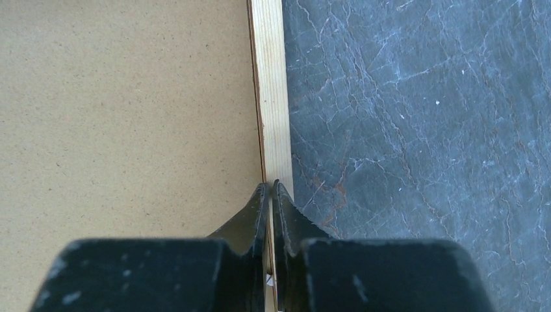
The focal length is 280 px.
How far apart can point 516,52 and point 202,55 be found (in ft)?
0.680

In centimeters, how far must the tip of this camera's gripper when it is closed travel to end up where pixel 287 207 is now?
4.5

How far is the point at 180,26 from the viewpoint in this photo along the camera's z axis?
0.444ft

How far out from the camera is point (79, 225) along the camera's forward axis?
5.67 inches

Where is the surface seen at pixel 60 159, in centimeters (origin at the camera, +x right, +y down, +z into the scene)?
(-10.4, 0.1, 13.6)

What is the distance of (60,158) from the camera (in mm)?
136

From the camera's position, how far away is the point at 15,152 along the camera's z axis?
13.1 cm

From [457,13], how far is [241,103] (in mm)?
147

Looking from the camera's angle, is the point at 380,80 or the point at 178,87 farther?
the point at 380,80

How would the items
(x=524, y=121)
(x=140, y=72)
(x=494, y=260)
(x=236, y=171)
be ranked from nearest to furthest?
1. (x=140, y=72)
2. (x=236, y=171)
3. (x=524, y=121)
4. (x=494, y=260)

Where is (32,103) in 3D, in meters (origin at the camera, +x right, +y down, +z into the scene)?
(-0.111, -0.025, 0.128)

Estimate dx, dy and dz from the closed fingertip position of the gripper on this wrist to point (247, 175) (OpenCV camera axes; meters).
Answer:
(-0.014, -0.007, 0.009)

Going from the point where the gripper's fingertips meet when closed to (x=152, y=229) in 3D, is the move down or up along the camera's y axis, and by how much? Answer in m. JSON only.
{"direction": "down", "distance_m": 0.023}

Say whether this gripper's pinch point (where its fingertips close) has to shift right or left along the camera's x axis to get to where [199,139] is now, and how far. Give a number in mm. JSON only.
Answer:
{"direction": "left", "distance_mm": 38}

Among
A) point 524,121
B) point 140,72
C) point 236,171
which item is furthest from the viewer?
point 524,121

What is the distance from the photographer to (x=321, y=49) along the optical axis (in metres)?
0.160

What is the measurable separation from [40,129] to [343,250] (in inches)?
6.12

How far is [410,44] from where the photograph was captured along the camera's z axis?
17.1 cm

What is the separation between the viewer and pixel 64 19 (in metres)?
0.124

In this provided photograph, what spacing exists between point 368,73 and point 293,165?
0.072 meters

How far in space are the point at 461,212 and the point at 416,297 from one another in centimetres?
22.0

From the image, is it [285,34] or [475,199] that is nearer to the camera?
[285,34]

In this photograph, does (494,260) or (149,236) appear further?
(494,260)

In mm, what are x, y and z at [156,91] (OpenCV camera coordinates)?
(-58, -33, 139)

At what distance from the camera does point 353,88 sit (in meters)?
0.170

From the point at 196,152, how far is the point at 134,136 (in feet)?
0.102

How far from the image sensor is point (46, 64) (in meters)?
0.126
